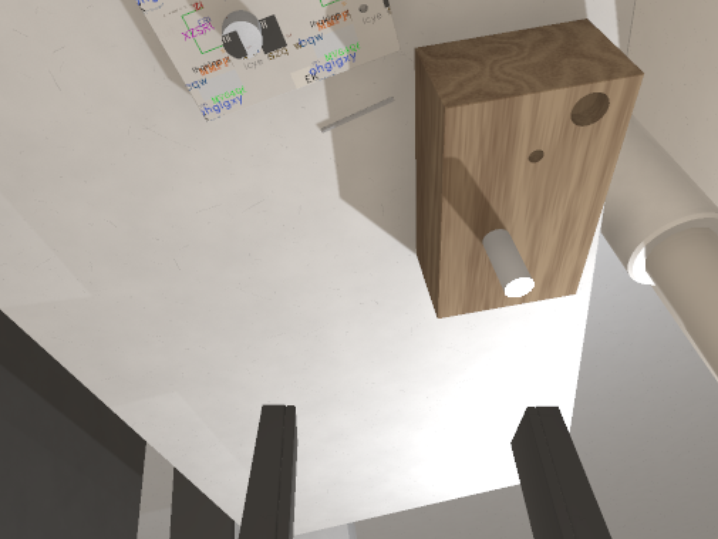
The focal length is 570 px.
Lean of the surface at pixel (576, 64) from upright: 0 deg
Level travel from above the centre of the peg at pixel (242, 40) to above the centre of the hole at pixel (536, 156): 17.5 centimeters
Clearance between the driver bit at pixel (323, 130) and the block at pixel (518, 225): 1.4 centimeters
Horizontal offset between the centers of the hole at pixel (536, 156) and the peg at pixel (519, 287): 6.8 centimeters
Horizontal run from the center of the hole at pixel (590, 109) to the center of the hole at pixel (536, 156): 3.8 centimeters
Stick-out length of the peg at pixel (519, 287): 4.3 centimeters
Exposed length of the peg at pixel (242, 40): 1.4 centimeters
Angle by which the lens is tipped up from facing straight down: 49 deg
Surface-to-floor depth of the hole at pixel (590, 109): 1.3 centimeters
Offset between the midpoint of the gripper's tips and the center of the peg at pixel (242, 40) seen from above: 4.2 centimeters
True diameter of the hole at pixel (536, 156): 0.9 centimeters
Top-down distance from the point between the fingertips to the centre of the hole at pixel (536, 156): 16.0 centimeters
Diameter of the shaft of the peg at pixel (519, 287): 1.9 centimeters
